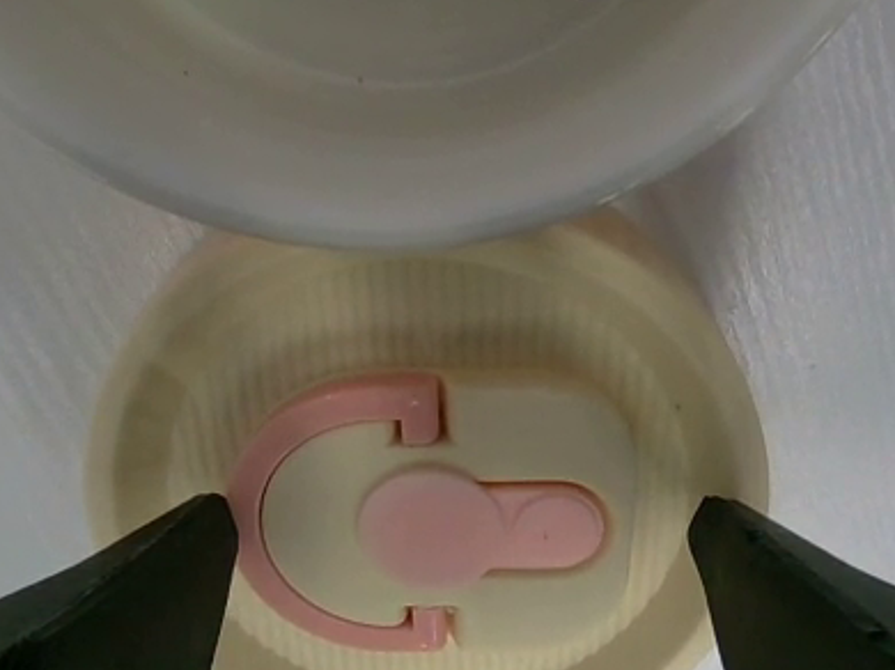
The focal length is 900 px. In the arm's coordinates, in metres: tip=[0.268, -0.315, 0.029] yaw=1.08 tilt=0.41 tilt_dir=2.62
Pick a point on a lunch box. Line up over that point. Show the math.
Lunch box: at (432, 528)
Going straight down, the gripper lands at: (469, 519)
Gap right in the picture: about -0.006 m
Gap up in the picture: about -0.002 m
Picture right, in the arm's axes = (cos(yaw), sin(yaw)) = (cos(1.08), sin(1.08)) = (0.471, 0.882)
Picture up, in the arm's axes = (-sin(yaw), cos(yaw)) = (-0.882, 0.471)
Move = gap right * picture right + gap up * picture up = -0.006 * (0.471, 0.882) + (-0.002) * (-0.882, 0.471) = (-0.001, -0.006) m
Target = tip + move = (0.268, -0.315) + (-0.001, -0.006) = (0.267, -0.321) m
Distance to move = sqrt((-0.001)^2 + (-0.006)^2) = 0.006 m
Lined up before moving (within 0.02 m)? 0.006 < 0.02, so yes
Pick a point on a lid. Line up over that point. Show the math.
Lid: at (427, 659)
Going straight down, the gripper lands at: (469, 519)
Gap right in the picture: about -0.008 m
Gap up in the picture: about -0.035 m
Picture right, in the arm's axes = (cos(yaw), sin(yaw)) = (cos(1.08), sin(1.08)) = (0.471, 0.882)
Picture up, in the arm's axes = (-sin(yaw), cos(yaw)) = (-0.882, 0.471)
Move = gap right * picture right + gap up * picture up = -0.008 * (0.471, 0.882) + (-0.035) * (-0.882, 0.471) = (0.027, -0.024) m
Target = tip + move = (0.268, -0.315) + (0.027, -0.024) = (0.295, -0.339) m
Distance to move = sqrt(0.027^2 + (-0.024)^2) = 0.036 m
Lined up before moving (within 0.02 m)? 0.036 >= 0.02, so no
